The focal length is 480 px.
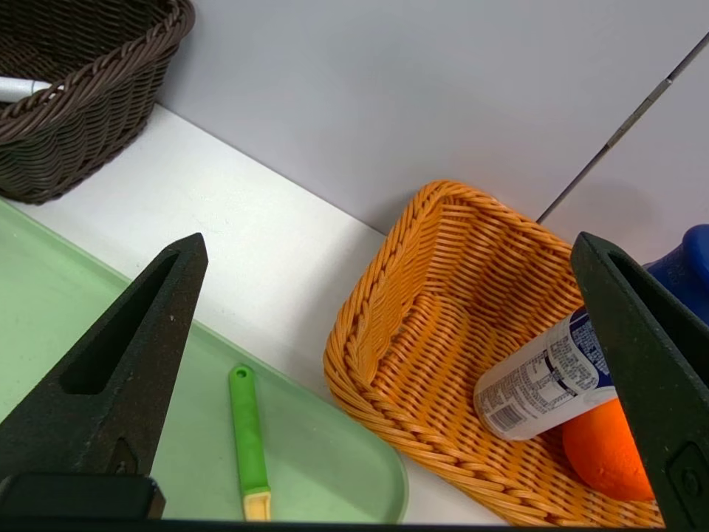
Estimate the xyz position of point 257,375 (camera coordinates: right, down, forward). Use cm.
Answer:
(-6.2, 7.0, 30.5)

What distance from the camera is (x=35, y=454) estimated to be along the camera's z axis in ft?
0.198

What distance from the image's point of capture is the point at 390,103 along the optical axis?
0.334 metres

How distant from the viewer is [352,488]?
0.927ft

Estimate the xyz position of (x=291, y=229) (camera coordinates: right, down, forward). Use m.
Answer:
(-0.052, -0.030, 0.394)

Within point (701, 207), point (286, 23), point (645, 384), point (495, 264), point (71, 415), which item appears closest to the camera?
point (71, 415)

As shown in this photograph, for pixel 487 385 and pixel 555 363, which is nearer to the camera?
pixel 555 363

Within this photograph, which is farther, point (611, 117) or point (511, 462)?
point (511, 462)

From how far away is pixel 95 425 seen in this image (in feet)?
0.213

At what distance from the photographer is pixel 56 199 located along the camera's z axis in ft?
1.112

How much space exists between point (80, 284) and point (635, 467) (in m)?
0.355

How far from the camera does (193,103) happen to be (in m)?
0.412

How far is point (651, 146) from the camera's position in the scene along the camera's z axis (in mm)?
283

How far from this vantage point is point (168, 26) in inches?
12.57

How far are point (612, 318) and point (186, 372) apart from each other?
255mm

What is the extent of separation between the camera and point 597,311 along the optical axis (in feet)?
0.347

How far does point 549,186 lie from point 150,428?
12.05 inches

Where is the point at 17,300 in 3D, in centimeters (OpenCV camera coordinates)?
(-20.5, 2.1, 28.6)

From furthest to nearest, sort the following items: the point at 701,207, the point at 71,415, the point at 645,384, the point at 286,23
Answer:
the point at 286,23
the point at 701,207
the point at 645,384
the point at 71,415

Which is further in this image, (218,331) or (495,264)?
(495,264)

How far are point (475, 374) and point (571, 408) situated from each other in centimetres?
8.8

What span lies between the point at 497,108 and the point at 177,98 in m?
0.274
